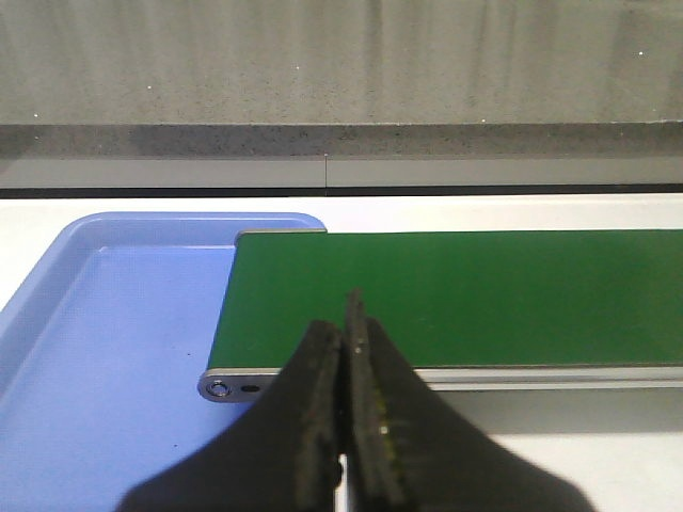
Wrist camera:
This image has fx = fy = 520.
> Depth to point 655,453, please.
0.35 m
> What is the depth value of point 36,452?
0.35 m
> Who's farther from the camera here, point 243,483 or point 340,269?
point 340,269
